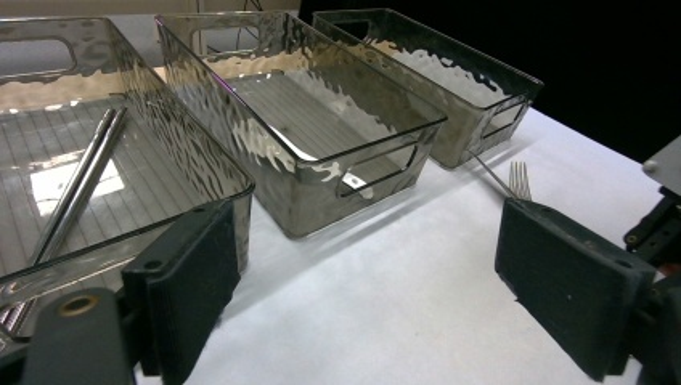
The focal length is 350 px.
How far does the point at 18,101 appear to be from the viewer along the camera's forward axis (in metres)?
0.309

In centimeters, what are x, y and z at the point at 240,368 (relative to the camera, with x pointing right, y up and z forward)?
(-5.6, -9.8, 19.3)

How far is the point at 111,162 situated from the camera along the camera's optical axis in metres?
0.285

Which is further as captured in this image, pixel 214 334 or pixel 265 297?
pixel 265 297

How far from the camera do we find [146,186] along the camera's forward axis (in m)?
0.273

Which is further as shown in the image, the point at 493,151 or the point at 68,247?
the point at 493,151

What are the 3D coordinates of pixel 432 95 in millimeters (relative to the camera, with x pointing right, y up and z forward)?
(93, 99, 352)

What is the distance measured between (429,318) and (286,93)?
0.309 m

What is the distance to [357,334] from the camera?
8.67 inches

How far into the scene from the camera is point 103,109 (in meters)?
0.335

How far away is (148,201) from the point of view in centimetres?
26.4

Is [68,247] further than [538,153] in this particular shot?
No

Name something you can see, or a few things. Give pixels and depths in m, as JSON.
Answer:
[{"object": "fork", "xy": [519, 175], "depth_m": 0.392}]

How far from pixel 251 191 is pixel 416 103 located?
0.191 meters

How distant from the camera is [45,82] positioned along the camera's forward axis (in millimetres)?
314

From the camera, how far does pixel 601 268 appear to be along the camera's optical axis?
68 millimetres

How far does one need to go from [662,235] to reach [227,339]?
287 millimetres

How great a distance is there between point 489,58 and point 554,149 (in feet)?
0.485
